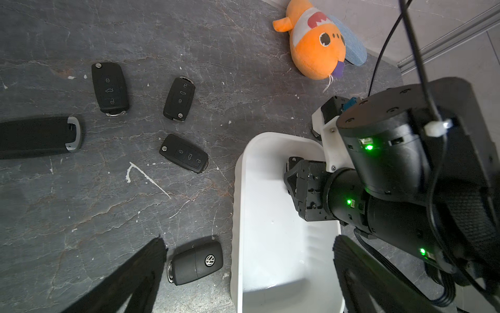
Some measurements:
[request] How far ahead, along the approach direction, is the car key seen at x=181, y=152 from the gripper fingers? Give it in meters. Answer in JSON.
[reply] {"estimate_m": 0.155}
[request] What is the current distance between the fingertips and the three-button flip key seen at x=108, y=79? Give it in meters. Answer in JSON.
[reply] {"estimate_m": 0.265}
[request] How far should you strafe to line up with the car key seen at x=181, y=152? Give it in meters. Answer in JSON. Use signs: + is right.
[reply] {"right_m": -0.095}
